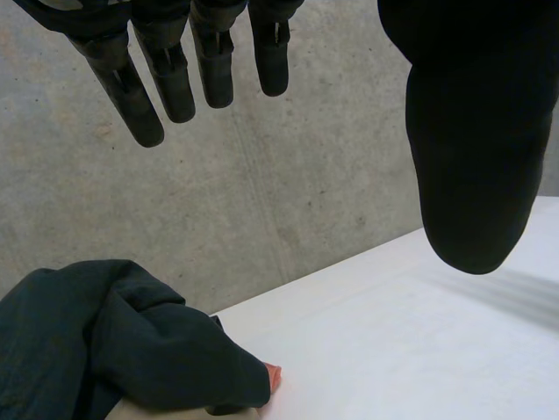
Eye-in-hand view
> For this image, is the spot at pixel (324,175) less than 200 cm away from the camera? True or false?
True
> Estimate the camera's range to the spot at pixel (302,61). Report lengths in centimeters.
~73.7 cm
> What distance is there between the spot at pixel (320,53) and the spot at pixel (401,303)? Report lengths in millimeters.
~541 mm
